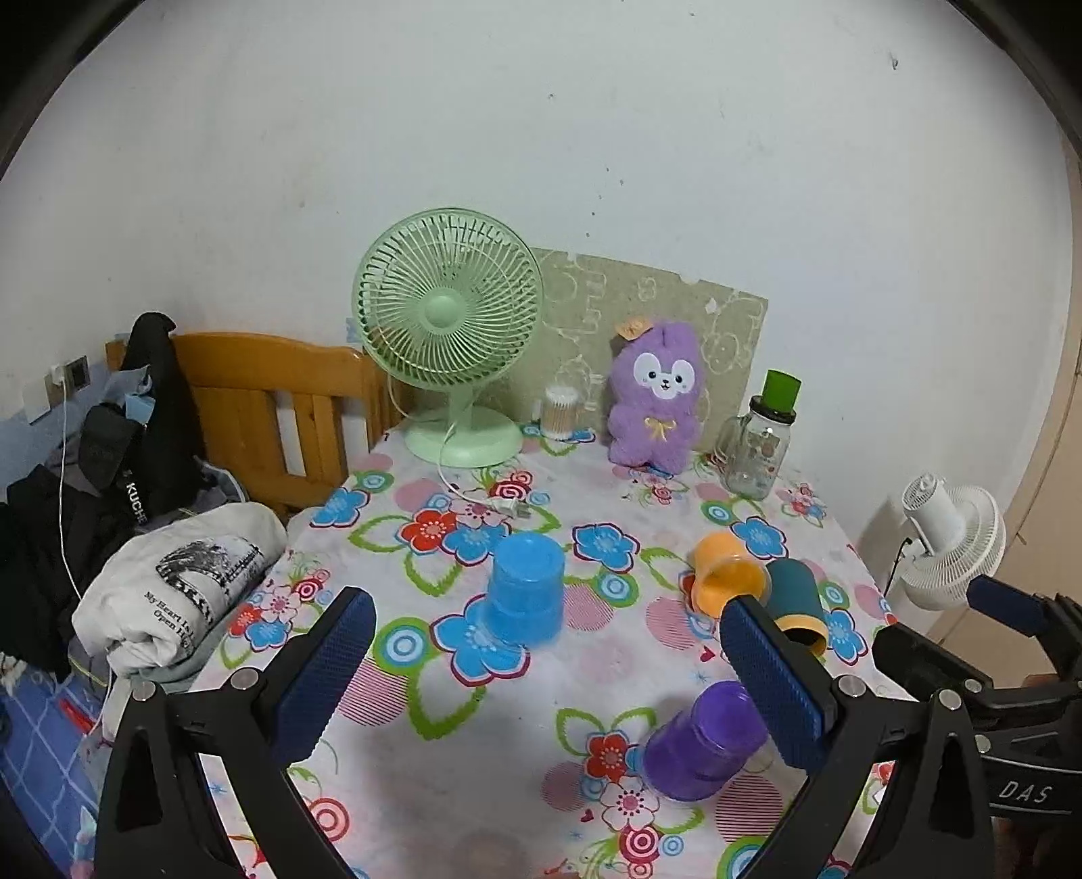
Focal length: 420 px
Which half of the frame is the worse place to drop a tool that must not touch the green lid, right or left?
right
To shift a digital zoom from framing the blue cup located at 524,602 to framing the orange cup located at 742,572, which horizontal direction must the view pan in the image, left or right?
right
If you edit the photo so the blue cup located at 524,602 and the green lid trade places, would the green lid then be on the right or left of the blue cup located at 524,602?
left
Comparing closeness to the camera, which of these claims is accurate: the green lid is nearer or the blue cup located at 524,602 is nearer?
the blue cup is nearer
